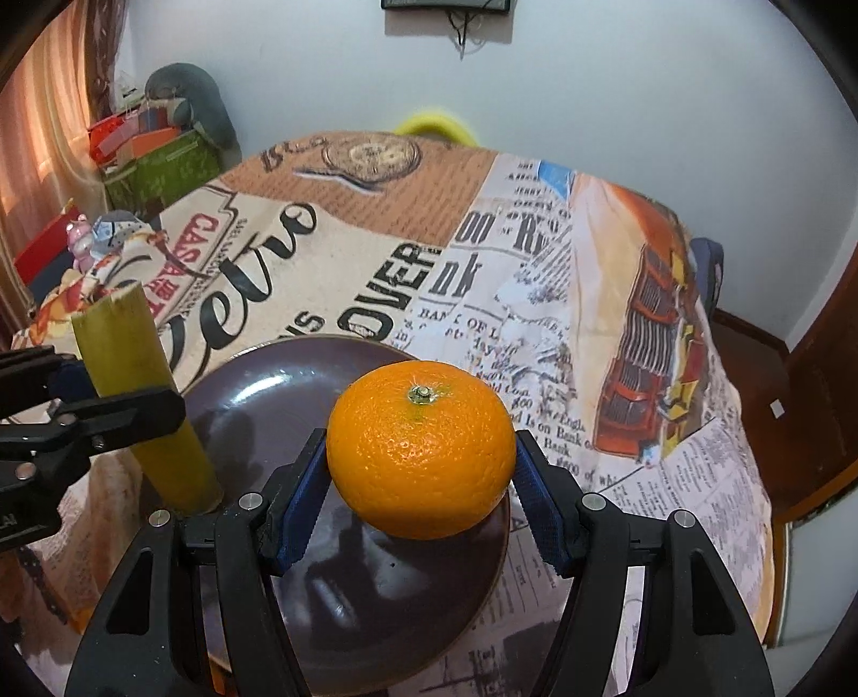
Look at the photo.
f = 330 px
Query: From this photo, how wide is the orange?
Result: 2.3 inches
